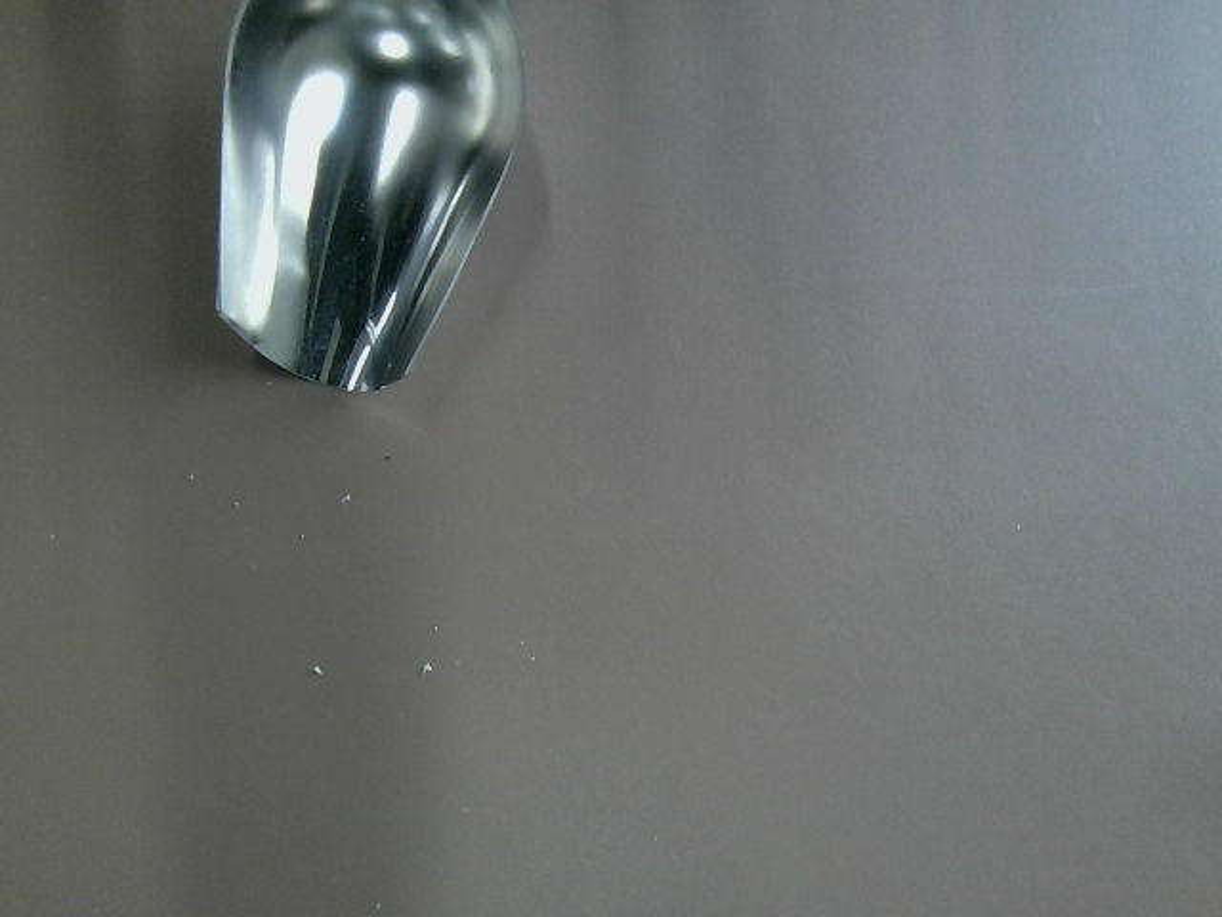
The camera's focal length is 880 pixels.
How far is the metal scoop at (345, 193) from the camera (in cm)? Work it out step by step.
True size: about 9.0 cm
Edge pixels: (221, 191), (494, 197)
Size in pixels = sqrt((494 - 221)^2 + (197 - 191)^2) = 273 px
Distance from the camera = focal length * true size / size in pixels = 880 * 9.0 / 273 = 29.0 cm
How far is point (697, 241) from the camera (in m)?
0.324
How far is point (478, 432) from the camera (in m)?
0.322
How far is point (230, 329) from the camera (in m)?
0.320
